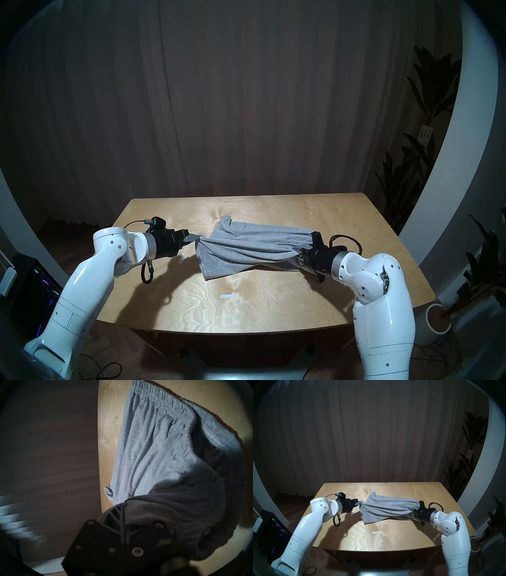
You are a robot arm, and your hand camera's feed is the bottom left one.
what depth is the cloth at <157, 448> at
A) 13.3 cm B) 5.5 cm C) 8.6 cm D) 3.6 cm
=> A)
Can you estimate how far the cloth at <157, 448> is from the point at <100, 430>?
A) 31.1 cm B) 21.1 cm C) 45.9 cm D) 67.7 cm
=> A)
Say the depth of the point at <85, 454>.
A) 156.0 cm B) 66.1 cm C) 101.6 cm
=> C)
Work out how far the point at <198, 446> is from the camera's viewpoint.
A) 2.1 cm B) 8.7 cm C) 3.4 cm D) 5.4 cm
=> B)
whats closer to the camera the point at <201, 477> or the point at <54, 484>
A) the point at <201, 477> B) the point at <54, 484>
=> A)
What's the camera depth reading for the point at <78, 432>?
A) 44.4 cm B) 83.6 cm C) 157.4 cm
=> B)
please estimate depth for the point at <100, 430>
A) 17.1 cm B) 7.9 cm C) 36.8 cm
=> C)
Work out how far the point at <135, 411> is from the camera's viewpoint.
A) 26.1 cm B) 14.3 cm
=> B)
